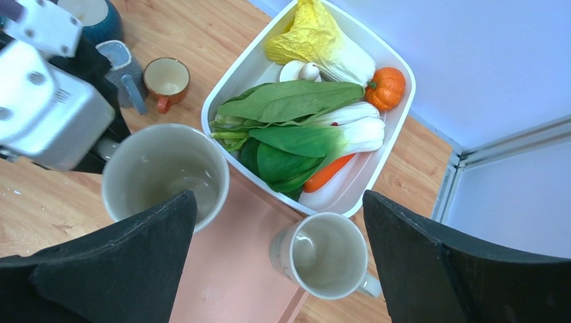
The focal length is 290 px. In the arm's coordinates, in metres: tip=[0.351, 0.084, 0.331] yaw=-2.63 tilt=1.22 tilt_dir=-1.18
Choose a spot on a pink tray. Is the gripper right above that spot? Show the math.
Pink tray: pixel (232, 289)
Going straight down, the gripper lands at: (216, 234)
Error right in the picture ≈ 0.028 m
Error up in the picture ≈ -0.074 m
Picture right, in the arm's axes = (cos(yaw), sin(yaw)) = (cos(-2.63), sin(-2.63)) = (-0.872, -0.490)
Picture up, in the arm's axes = (-sin(yaw), cos(yaw)) = (0.490, -0.872)
Move = error right × picture right + error up × picture up = 0.028 × (-0.872, -0.490) + (-0.074) × (0.490, -0.872) = (-0.061, 0.051) m
New position = tip + move = (0.351, 0.084) + (-0.061, 0.051) = (0.290, 0.135) m
Length of the move = √((-0.061)² + 0.051²) = 0.080 m
Lined up (within 0.02 m)? 0.080 ≥ 0.02, so no
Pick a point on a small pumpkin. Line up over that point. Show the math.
Small pumpkin: pixel (385, 89)
Going straight down, the gripper lands at: (216, 234)
Error right in the picture ≈ 0.271 m
Error up in the picture ≈ 0.252 m
Picture right, in the arm's axes = (cos(yaw), sin(yaw)) = (cos(-2.63), sin(-2.63)) = (-0.872, -0.490)
Picture up, in the arm's axes = (-sin(yaw), cos(yaw)) = (0.490, -0.872)
Move = error right × picture right + error up × picture up = 0.271 × (-0.872, -0.490) + 0.252 × (0.490, -0.872) = (-0.113, -0.353) m
New position = tip + move = (0.351, 0.084) + (-0.113, -0.353) = (0.238, -0.269) m
Length of the move = √((-0.113)² + (-0.353)²) = 0.371 m
Already lined up (within 0.02 m)? 0.371 ≥ 0.02, so no
